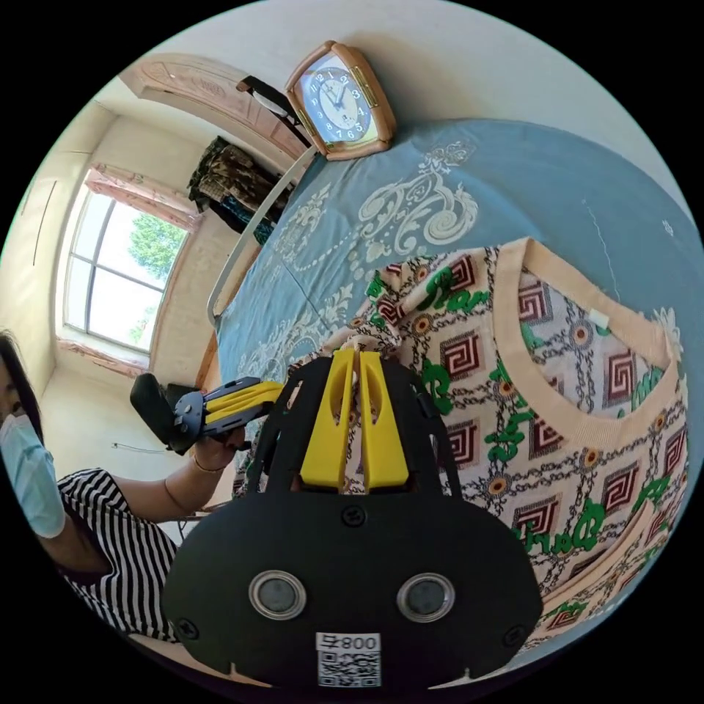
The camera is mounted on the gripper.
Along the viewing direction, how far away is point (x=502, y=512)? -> It's 5in away.
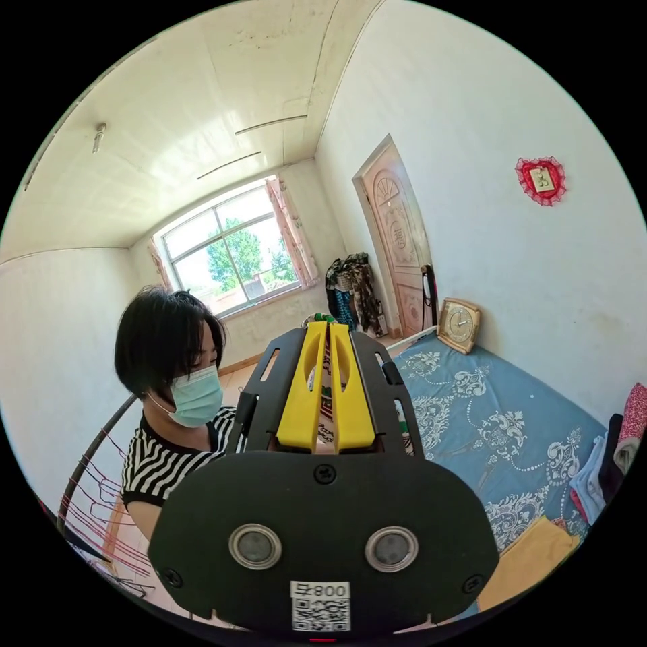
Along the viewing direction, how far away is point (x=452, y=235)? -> It's 44in away.
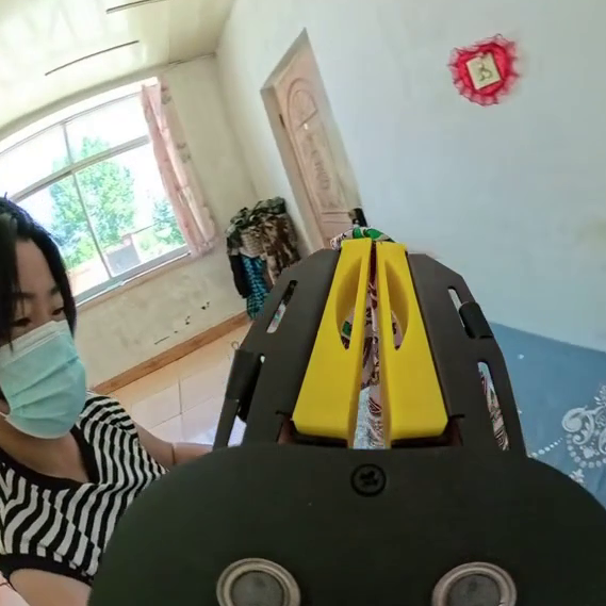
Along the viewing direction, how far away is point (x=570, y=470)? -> It's 22in away.
